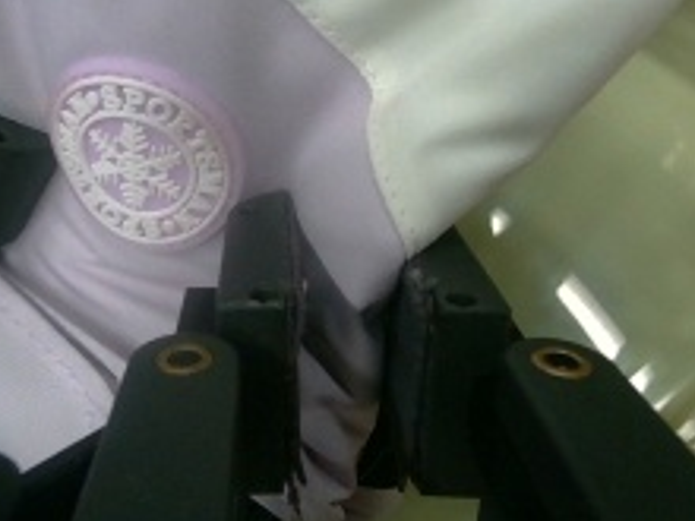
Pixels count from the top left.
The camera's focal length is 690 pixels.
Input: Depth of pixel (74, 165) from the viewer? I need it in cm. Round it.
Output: 8cm
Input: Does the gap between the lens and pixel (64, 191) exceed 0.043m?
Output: yes
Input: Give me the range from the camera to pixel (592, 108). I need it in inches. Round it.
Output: 8in
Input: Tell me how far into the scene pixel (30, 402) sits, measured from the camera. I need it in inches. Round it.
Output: 3in
